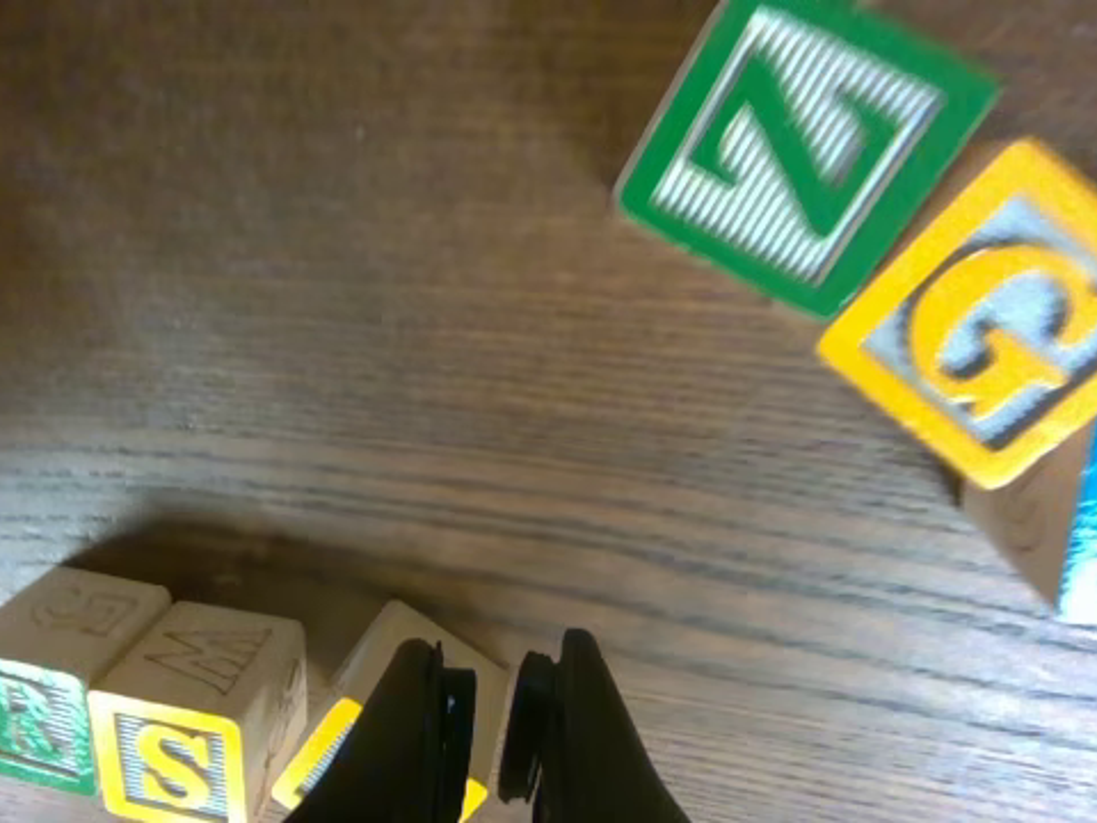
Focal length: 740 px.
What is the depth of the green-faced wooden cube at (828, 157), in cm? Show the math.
True size ≈ 3.1 cm
Edge pixels: (679, 74), (918, 208)
Size in the image = √((918 - 679)² + (208 - 74)²) = 274 px
Distance from the camera = focal length · true size / size in the image = 740 · 3.1 / 274 = 8.4 cm
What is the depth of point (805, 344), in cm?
11.9
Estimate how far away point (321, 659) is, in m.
0.16
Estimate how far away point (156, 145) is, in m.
0.13
